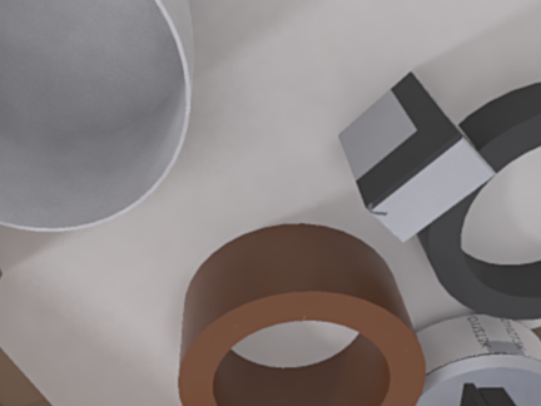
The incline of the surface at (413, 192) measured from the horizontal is 0°.
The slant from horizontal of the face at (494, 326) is 90°.
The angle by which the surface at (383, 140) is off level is 90°.
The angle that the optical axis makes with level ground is 59°.
